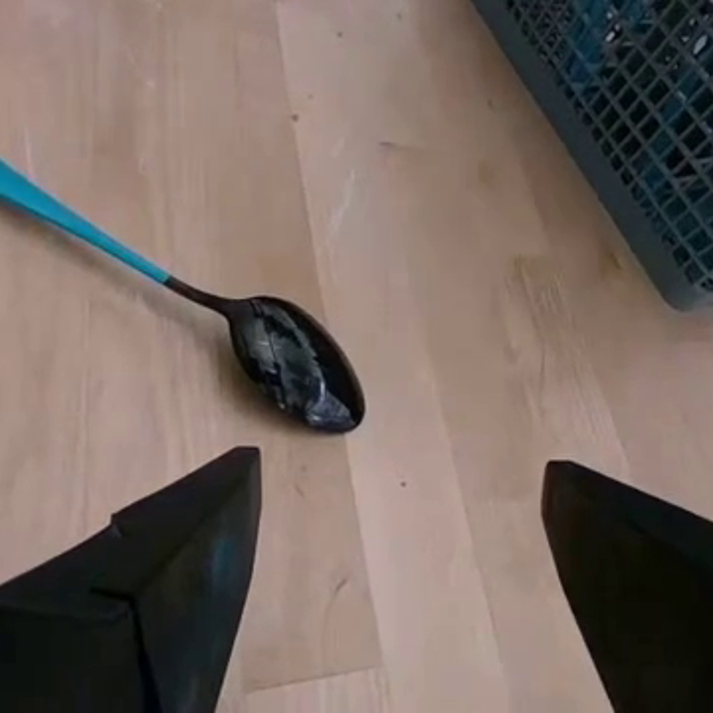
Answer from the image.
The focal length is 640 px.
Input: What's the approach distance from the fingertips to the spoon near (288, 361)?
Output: 12.8 centimeters along the approach axis.
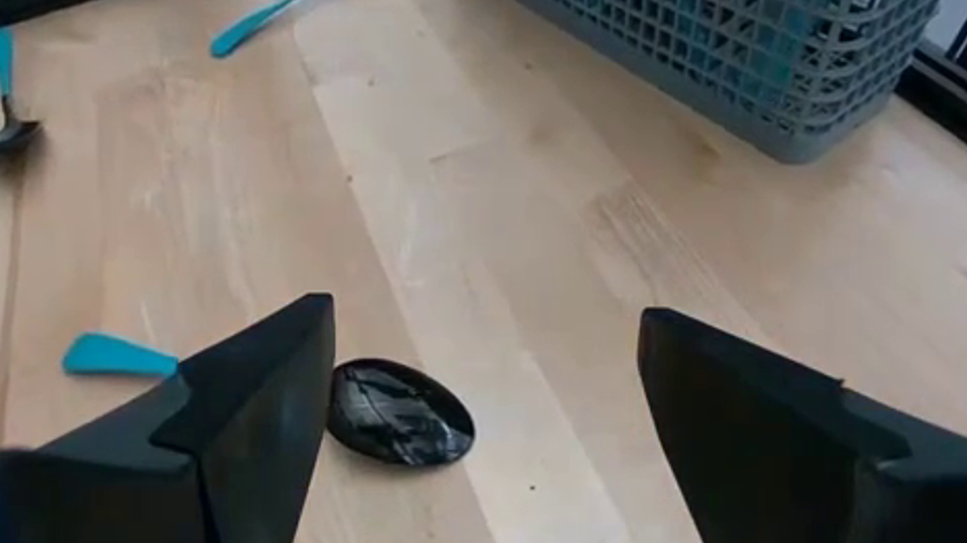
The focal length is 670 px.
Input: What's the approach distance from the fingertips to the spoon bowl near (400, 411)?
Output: 12.7 centimeters along the approach axis.
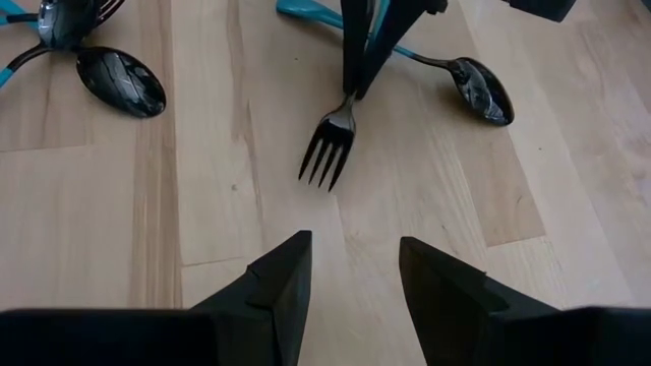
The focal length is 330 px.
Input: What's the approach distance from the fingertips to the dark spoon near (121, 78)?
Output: 11.0 centimeters along the approach axis.
